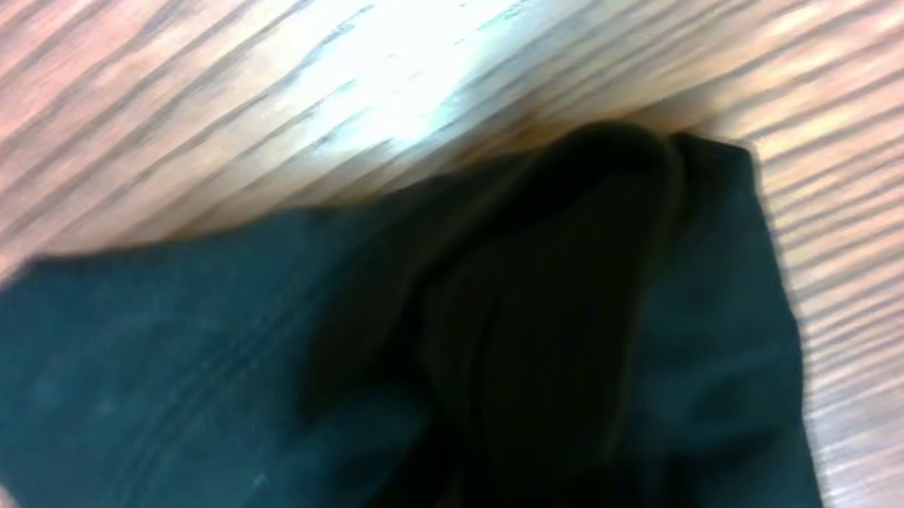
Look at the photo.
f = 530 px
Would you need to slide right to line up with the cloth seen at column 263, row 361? No.
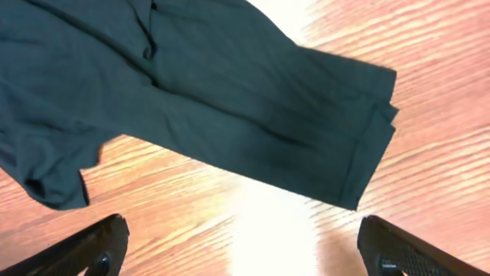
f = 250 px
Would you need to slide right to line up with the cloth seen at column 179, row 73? No.
